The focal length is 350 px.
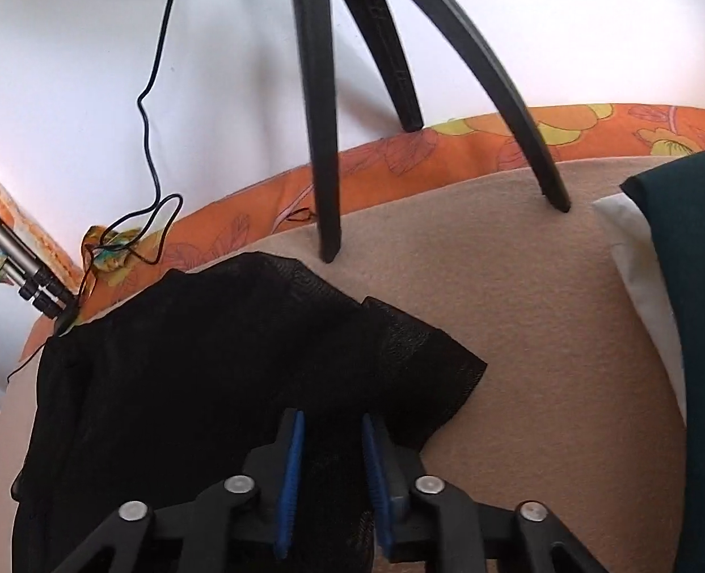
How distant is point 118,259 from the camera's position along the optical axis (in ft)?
1.041

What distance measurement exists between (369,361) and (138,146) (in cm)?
27.4

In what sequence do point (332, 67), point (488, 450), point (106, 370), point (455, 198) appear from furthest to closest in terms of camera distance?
1. point (106, 370)
2. point (455, 198)
3. point (332, 67)
4. point (488, 450)

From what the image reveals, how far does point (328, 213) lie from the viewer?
0.170 m

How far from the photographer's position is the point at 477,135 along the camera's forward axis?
0.706 ft

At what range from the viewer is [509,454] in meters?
0.100

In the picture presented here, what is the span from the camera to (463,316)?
0.138 metres

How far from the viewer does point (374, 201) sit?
0.680ft

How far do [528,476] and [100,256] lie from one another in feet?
1.378

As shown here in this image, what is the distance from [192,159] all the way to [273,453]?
26.7 centimetres

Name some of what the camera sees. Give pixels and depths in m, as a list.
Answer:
- black garment (188, 397): 0.155 m

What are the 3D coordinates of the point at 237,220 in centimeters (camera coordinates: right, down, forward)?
(-8.8, -5.3, 26.0)

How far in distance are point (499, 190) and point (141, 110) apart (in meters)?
0.266

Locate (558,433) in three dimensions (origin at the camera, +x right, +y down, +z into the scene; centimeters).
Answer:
(7.2, 4.8, 9.7)

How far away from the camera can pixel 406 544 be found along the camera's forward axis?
0.058 m

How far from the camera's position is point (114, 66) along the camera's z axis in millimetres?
183

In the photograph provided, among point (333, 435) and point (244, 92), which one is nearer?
point (333, 435)

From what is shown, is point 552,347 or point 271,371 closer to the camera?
point 552,347
